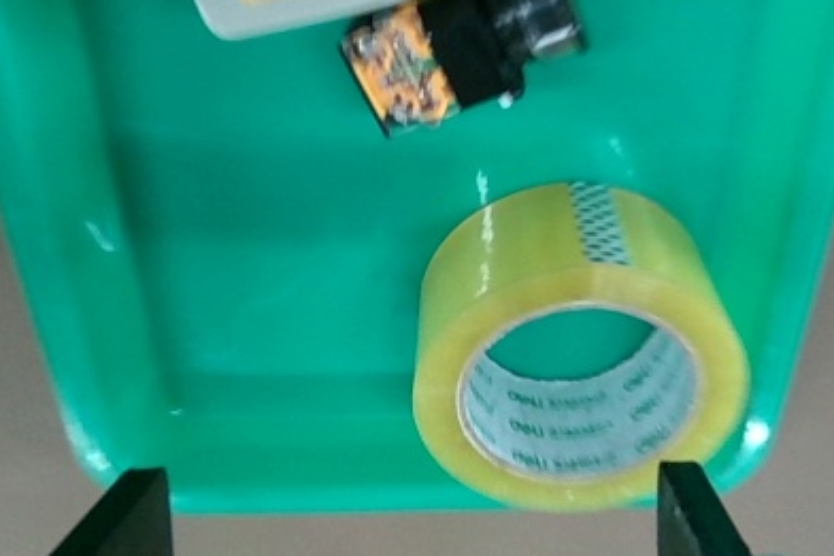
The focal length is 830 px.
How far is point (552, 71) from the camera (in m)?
0.266
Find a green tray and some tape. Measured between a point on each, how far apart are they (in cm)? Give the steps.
Green tray: at (224, 239), depth ~ 29.5 cm
Tape: at (556, 442), depth ~ 31.2 cm
Gap in the image plane ~ 14.3 cm
Depth gap = 31.2 - 29.5 = 1.7 cm
Straight-line distance = sqrt(gap in the image plane**2 + depth gap**2) = sqrt(14.3**2 + 1.7**2) = 14.4 cm
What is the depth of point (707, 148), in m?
0.282
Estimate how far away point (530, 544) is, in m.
0.392
